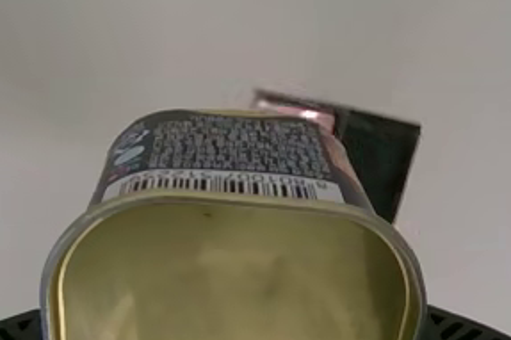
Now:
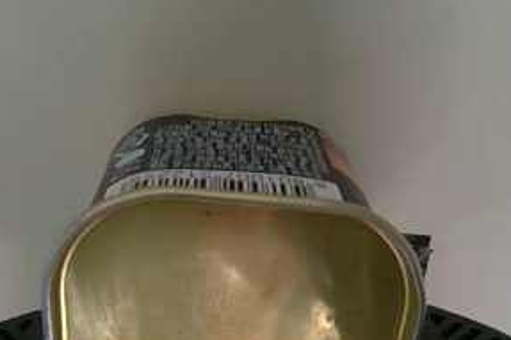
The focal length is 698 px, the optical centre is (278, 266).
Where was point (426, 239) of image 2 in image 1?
[419, 126]
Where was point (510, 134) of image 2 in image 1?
[467, 69]
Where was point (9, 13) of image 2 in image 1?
out of view
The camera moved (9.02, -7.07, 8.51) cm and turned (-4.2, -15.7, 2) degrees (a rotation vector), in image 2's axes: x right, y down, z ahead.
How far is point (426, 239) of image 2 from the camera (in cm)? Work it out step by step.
In image 1: (419, 126)
Lens distortion: small
Corrected for the turn = (419, 126) rotated by (4.2, 15.7, -2) degrees = (634, 45)
Parallax in x = 634 - 426 = 208 px
Pixels from centre = 634 - 278 = 356 px
Depth = (focal length * move right - pixels from centre * move ahead) / parallax = (698 * 9.02 - 356 * 8.51) / 208 = (6295.96 - 3029.56) / 208 = 3266.4 / 208 = 15.7 cm
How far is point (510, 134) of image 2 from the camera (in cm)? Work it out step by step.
In image 1: (467, 69)
Lens distortion: small
Corrected for the turn = (467, 69) rotated by (4.2, 15.7, -2) degrees = (694, -28)
Parallax in x = 694 - 510 = 184 px
Pixels from centre = 694 - 278 = 416 px
Depth = (focal length * move right - pixels from centre * move ahead) / parallax = (698 * 9.02 - 416 * 8.51) / 184 = (6295.96 - 3540.16) / 184 = 2755.8 / 184 = 15.0 cm
